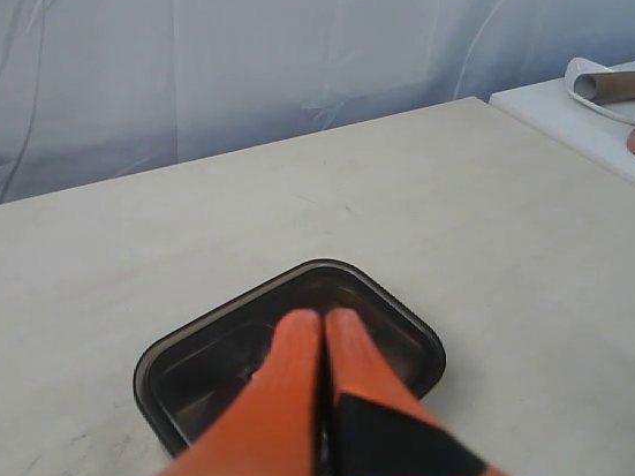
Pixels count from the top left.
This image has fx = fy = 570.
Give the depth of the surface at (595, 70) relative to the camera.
I'd estimate 42.8 in.
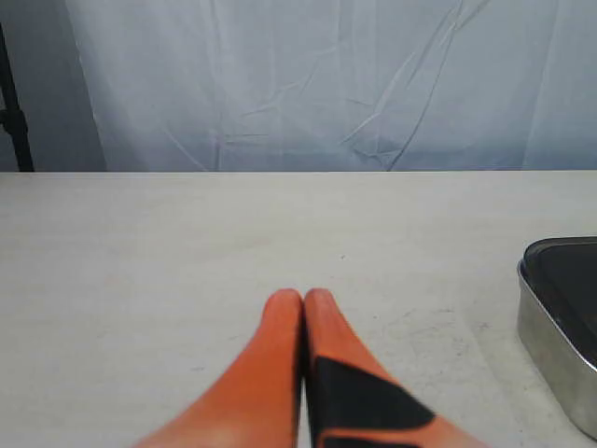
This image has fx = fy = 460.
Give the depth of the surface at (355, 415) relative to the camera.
I'd estimate 2.6 in.
